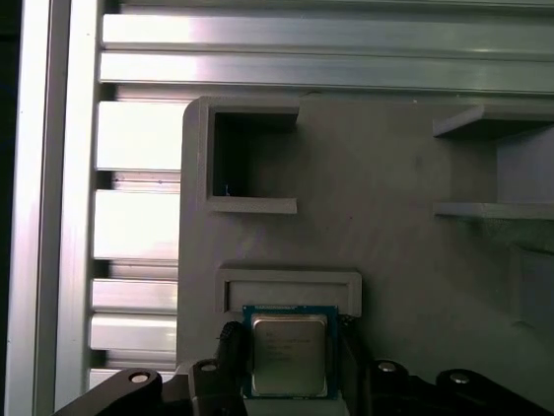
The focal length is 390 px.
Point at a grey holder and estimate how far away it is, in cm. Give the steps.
Position in the image: (535, 140)
Edge pixels: (508, 106), (508, 218)
Size in the image = 218 - 106 = 112 px
Real size ≈ 3.8 cm
Depth = focal length × real size / size in the image = 390 × 3.8 / 112 = 13.2 cm
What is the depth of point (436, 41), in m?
0.175
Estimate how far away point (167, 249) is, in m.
0.174
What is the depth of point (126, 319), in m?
0.174
